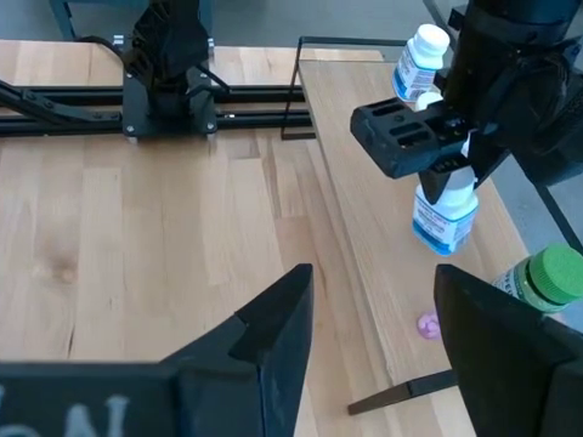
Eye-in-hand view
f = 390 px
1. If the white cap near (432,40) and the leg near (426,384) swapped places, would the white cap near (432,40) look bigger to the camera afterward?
Yes.
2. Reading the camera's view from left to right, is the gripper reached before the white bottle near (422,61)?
Yes.
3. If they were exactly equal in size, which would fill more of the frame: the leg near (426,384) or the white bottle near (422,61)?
The leg.
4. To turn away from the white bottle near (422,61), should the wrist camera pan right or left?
Left.
